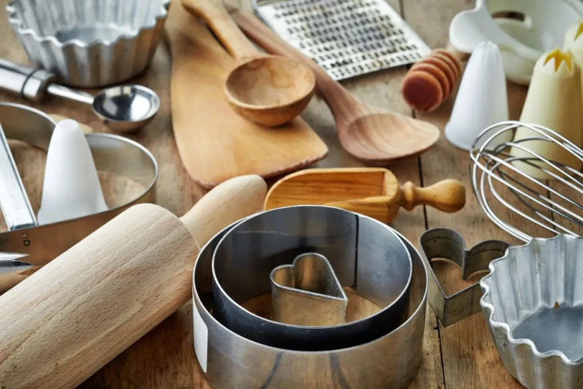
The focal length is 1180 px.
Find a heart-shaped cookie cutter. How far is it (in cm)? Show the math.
Location: (468, 265)
Opposite edges: (451, 324), (459, 234)
Apparent size = √((459 − 451)² + (324 − 234)²) = 90 px
Real size ≈ 4.8 cm
Distance = focal length × real size ÷ apparent size = 1180 × 4.8 ÷ 90 = 62.9 cm
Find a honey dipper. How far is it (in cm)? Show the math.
Location: (432, 80)
Opposite edges: (409, 105), (458, 52)
Apparent size = √((458 − 409)² + (105 − 52)²) = 72 px
Real size ≈ 4.5 cm
Distance = focal length × real size ÷ apparent size = 1180 × 4.5 ÷ 72 = 73.8 cm
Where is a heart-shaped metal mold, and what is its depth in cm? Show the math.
Location: (307, 293)
Opposite edges: (270, 273), (345, 313)
Apparent size = √((345 − 270)² + (313 − 273)²) = 85 px
Real size ≈ 4.1 cm
Distance = focal length × real size ÷ apparent size = 1180 × 4.1 ÷ 85 = 56.9 cm
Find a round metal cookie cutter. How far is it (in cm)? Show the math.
Location: (328, 238)
Opposite edges: (214, 273), (410, 273)
Apparent size = 410 − 214 = 196 px
Real size ≈ 9.7 cm
Distance = focal length × real size ÷ apparent size = 1180 × 9.7 ÷ 196 = 58.4 cm
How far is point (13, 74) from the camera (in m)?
0.737
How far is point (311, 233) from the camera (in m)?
0.591
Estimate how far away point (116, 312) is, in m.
0.541
